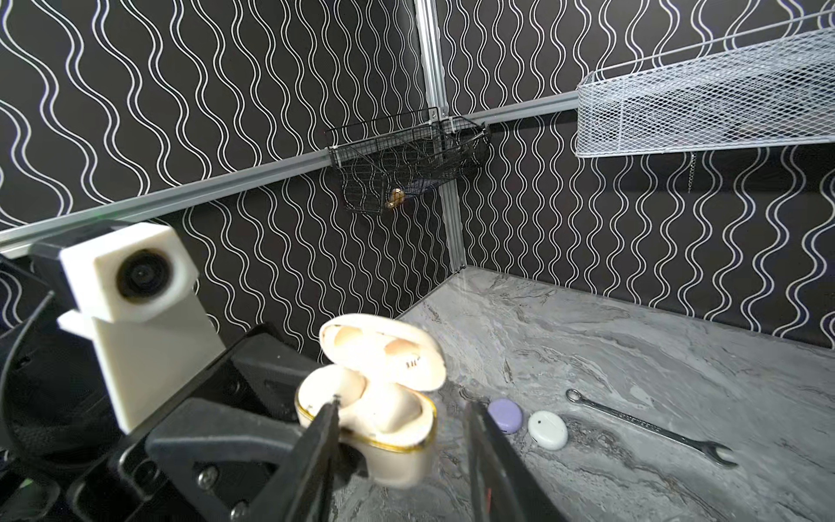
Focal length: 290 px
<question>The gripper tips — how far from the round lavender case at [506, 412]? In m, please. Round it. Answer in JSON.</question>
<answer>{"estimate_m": 0.41}</answer>
